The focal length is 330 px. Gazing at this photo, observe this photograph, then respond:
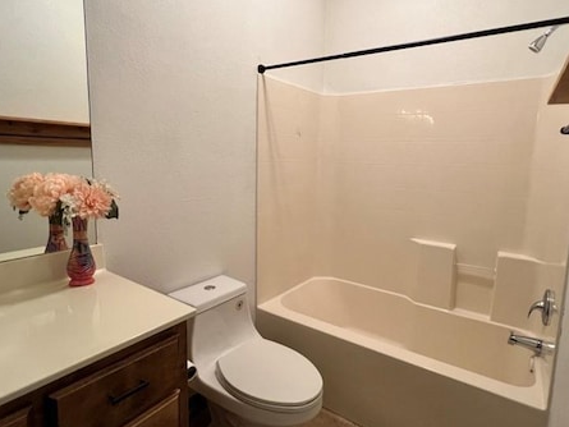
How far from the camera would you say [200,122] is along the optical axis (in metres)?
1.54

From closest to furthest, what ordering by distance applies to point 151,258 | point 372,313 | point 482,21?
point 151,258 < point 482,21 < point 372,313

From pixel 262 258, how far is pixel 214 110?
2.93 ft

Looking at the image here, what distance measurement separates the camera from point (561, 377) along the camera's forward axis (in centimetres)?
103

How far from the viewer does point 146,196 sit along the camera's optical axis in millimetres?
1383

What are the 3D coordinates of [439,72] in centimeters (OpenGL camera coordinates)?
(95, 86, -190)

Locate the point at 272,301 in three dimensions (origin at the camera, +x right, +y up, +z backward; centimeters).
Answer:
(-6, -54, -206)

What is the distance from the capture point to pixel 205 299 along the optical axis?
152 centimetres

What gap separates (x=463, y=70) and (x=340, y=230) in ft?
4.24

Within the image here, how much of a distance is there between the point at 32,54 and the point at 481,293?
2353mm

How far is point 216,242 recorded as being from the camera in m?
1.71

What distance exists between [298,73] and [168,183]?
116 cm

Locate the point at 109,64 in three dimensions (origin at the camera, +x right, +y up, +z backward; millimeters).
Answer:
(-630, 543, -1202)

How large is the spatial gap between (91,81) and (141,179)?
39 cm

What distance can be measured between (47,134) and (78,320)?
61 cm

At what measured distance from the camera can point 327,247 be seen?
8.14ft

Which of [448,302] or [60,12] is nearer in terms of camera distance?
[60,12]

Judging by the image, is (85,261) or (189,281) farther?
(189,281)

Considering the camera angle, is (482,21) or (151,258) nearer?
(151,258)

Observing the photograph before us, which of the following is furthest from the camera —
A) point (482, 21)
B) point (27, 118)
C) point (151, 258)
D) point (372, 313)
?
point (372, 313)

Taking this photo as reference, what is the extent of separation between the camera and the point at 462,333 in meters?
1.90

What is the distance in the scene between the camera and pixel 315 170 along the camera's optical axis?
2375 millimetres

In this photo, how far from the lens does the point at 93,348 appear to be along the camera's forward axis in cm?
76
